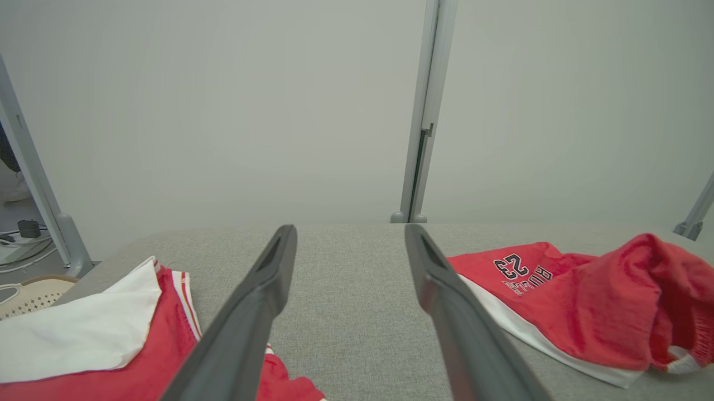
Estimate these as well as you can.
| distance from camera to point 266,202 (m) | 0.793 |
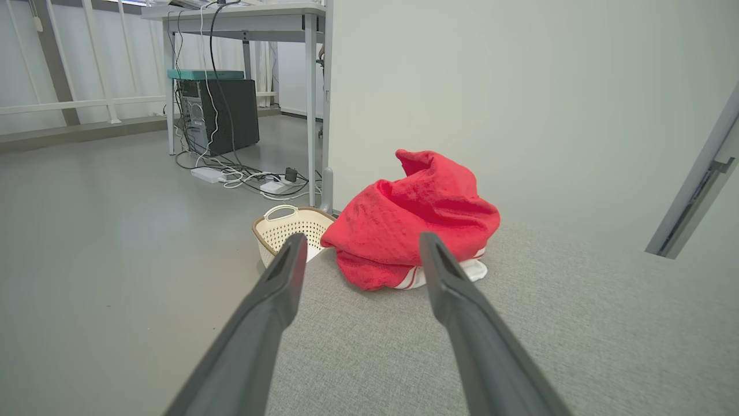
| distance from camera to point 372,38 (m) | 0.823 |
